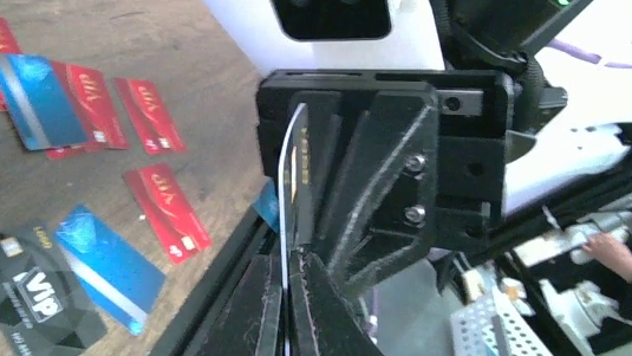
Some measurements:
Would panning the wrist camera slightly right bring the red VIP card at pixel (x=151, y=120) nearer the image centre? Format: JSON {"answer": "no"}
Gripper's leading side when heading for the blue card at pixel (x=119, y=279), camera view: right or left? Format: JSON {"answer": "left"}
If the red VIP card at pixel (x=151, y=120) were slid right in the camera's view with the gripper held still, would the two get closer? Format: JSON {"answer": "yes"}
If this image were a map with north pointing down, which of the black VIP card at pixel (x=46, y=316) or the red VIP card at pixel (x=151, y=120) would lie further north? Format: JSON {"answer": "the black VIP card"}
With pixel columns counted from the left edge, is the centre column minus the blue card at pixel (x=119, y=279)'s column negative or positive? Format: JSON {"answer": "positive"}
